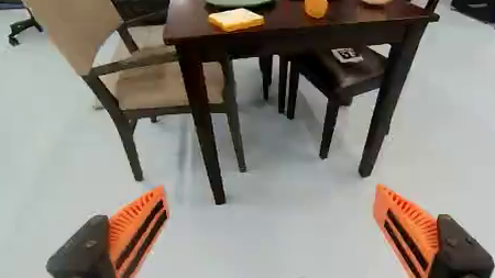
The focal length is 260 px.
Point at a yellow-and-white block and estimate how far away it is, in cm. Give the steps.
Location: (235, 20)
Endpoints: (212, 24), (260, 15)
Span in pixels = √((260 − 212)² + (24 − 15)²) = 49 px
Physical span ≈ 12.7 cm
Depth = focal length × physical span ÷ span in pixels = 260 × 12.7 ÷ 49 = 67.4 cm
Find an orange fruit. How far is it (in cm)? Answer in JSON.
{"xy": [315, 7], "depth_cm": 72.3}
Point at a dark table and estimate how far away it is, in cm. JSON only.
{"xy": [293, 36], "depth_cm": 70.0}
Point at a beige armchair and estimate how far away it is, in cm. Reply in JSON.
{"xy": [156, 75], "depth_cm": 103.4}
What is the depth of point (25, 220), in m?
1.050
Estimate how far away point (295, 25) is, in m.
0.685
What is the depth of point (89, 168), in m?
1.261
